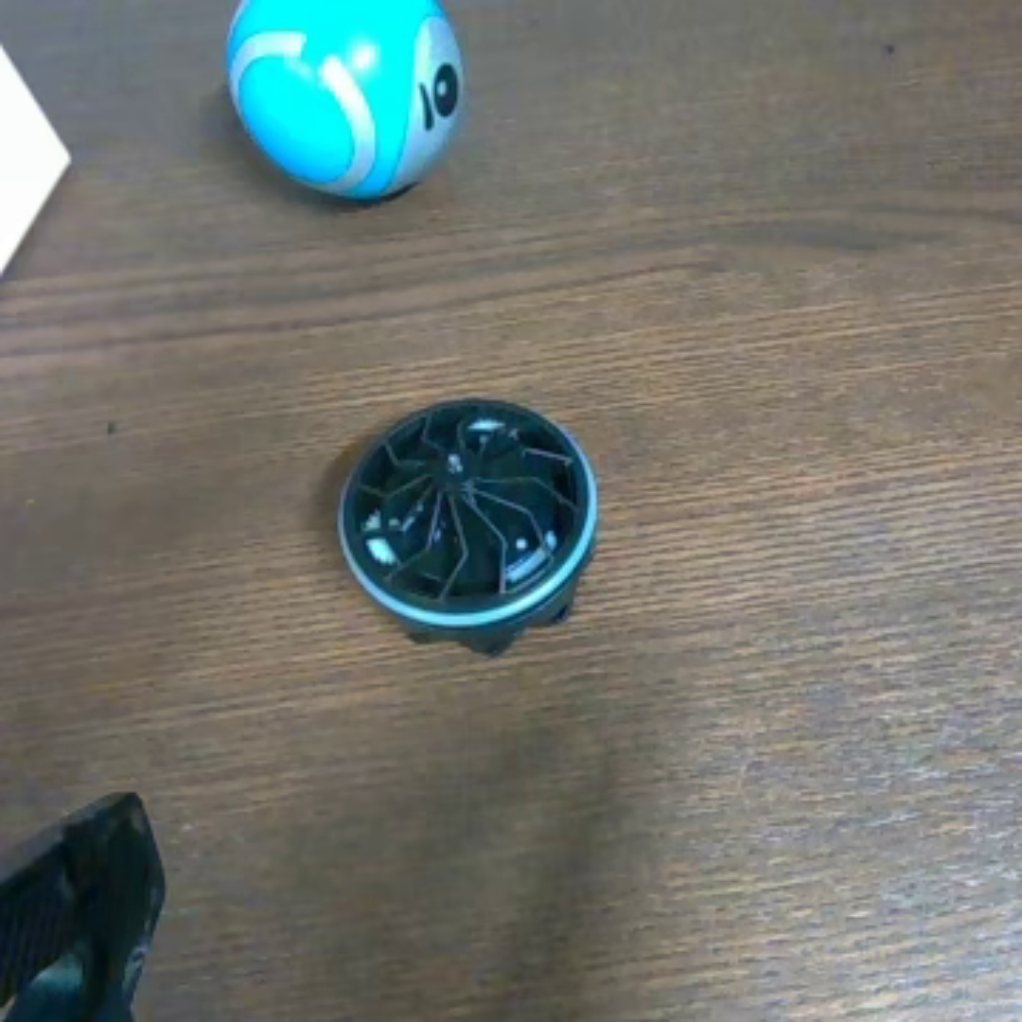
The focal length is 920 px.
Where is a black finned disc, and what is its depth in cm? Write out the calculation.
Pixel: (466, 520)
Edge pixels: (342, 518), (594, 518)
Size in pixels = 594 - 342 = 252 px
Actual size: about 5.1 cm
Distance from the camera = focal length * actual size / size in pixels = 920 * 5.1 / 252 = 18.6 cm
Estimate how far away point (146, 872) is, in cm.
9.5
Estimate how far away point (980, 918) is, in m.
0.17
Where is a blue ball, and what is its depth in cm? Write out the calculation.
Pixel: (344, 66)
Edge pixels: (234, 99), (461, 99)
Size in pixels = 461 - 234 = 227 px
Actual size: about 5.7 cm
Distance from the camera = focal length * actual size / size in pixels = 920 * 5.7 / 227 = 23.1 cm
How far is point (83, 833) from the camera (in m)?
0.09
